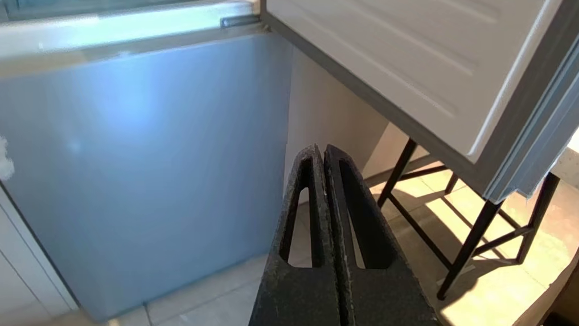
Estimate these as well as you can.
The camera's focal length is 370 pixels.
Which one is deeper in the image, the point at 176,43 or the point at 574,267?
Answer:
the point at 574,267
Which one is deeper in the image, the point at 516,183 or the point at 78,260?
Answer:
the point at 78,260
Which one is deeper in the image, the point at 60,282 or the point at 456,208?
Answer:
the point at 456,208
